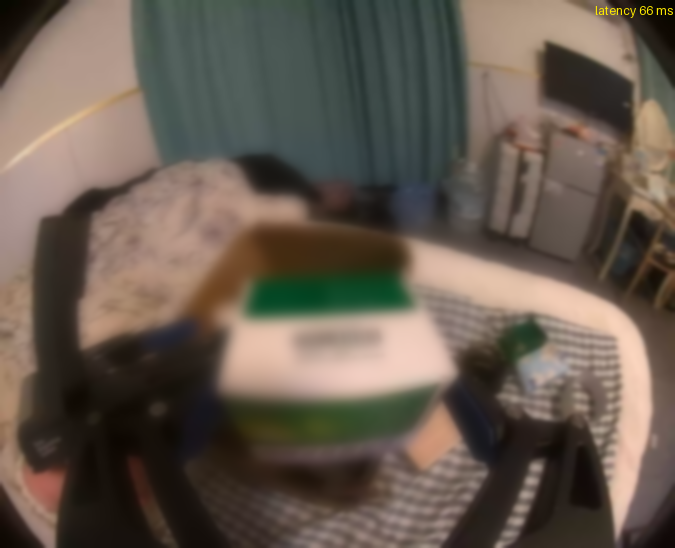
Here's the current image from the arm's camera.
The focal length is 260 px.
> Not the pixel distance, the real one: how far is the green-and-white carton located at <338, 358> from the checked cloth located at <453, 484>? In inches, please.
10
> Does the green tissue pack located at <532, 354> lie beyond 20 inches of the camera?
Nope.
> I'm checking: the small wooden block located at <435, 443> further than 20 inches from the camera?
Nope.
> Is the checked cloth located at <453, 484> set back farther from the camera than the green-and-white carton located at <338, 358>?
Yep.
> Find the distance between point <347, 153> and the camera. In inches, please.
76
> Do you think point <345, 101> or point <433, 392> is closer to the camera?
point <433, 392>
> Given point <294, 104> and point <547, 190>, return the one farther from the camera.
point <294, 104>
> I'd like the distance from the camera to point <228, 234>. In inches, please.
17
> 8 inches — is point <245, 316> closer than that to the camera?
Yep.
